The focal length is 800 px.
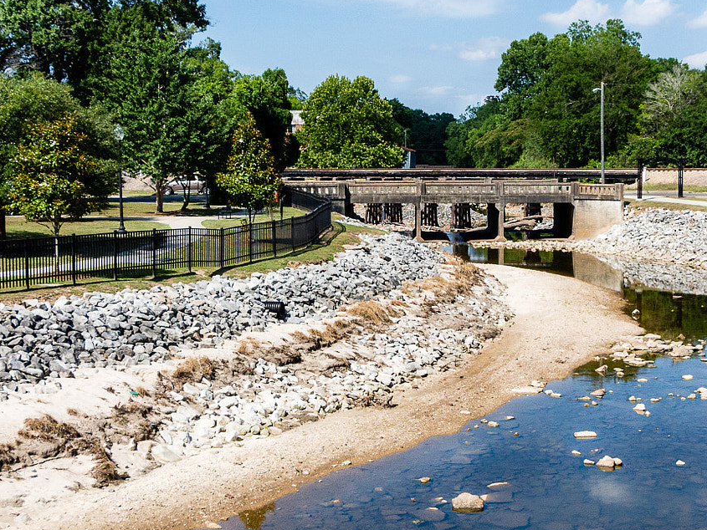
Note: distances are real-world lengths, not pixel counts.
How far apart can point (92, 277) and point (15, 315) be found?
5.06m

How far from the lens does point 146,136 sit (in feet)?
162

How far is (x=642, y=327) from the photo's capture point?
96.9 feet

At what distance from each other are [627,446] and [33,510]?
11.5 m

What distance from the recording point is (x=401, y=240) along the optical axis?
43.0 meters

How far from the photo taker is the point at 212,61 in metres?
76.0

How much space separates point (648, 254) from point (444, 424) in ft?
116

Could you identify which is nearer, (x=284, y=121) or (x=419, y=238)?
(x=419, y=238)

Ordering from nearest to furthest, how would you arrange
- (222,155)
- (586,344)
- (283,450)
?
(283,450) → (586,344) → (222,155)

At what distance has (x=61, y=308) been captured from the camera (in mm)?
21135

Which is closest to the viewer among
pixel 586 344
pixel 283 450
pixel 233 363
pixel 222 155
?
pixel 283 450

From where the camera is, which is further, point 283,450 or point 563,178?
point 563,178

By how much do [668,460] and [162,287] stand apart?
49.7 feet

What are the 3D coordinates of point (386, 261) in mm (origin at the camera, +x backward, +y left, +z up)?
(-35553, -1512, 170)

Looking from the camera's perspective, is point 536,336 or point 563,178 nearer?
point 536,336

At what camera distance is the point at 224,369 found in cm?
2109

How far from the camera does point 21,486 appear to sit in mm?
15371

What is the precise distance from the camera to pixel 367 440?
18242mm

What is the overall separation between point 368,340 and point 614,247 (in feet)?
109

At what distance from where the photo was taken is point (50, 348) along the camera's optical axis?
1948 centimetres

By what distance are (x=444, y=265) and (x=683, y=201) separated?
2710 centimetres

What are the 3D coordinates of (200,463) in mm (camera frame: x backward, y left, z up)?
(-16880, 3020, -4010)

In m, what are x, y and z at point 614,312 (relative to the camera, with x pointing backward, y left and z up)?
(-32.45, -10.93, -1.99)
